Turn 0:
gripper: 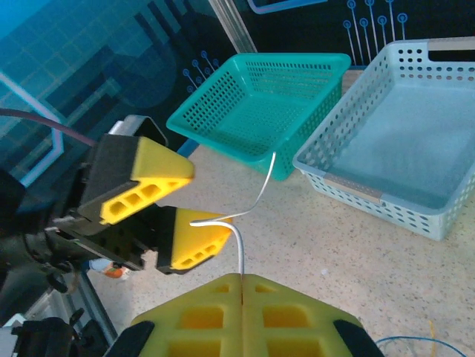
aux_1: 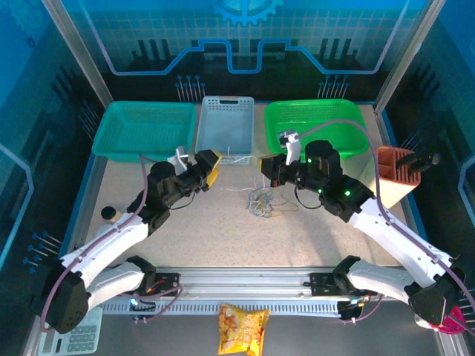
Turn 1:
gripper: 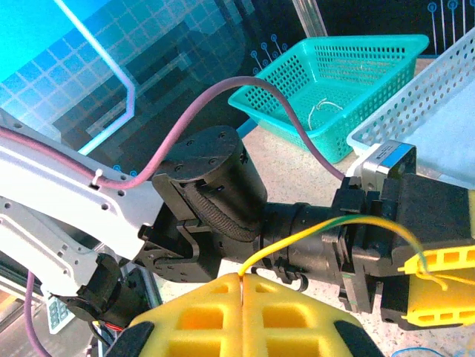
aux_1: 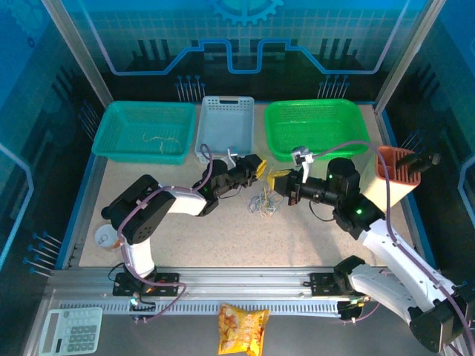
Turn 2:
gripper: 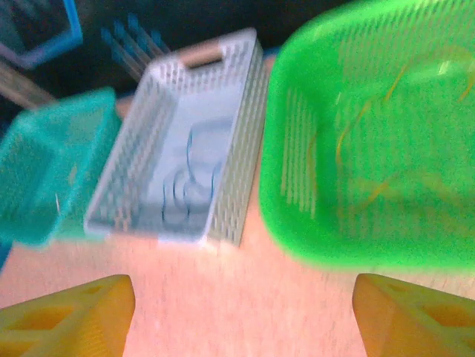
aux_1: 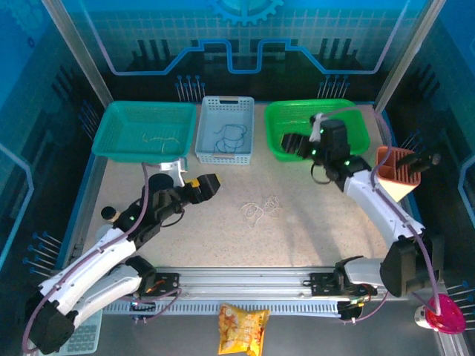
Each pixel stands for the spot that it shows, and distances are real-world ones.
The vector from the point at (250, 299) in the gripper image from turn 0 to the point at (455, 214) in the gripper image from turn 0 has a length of 37.2 centimeters.
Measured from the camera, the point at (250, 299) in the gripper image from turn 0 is 7.3 centimeters away.
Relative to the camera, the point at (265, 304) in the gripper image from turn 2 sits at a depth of 31.4 centimeters.
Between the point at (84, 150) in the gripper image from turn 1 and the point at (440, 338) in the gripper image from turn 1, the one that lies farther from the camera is the point at (84, 150) in the gripper image from turn 1.
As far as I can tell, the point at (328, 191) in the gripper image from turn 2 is 32.4 centimeters from the camera.
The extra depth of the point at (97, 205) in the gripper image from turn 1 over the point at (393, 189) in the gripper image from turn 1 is 4.3 centimeters.
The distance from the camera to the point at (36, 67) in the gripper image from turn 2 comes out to 65.4 centimeters.
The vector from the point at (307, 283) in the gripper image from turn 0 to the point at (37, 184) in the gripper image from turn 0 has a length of 58.0 centimeters.
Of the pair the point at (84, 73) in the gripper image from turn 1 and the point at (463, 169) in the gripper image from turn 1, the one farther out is the point at (84, 73) in the gripper image from turn 1.
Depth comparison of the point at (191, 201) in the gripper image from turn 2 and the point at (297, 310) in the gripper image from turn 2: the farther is the point at (191, 201) in the gripper image from turn 2.
